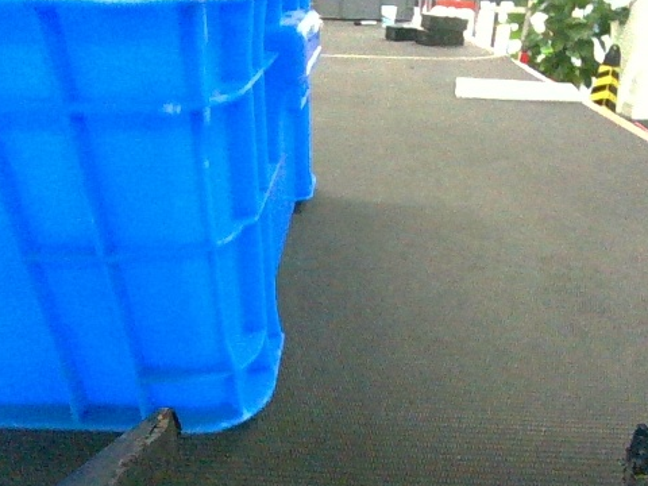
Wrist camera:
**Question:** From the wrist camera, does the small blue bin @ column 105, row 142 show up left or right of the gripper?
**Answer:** left

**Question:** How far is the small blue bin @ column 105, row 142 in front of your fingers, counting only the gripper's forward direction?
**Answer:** 0.091 m

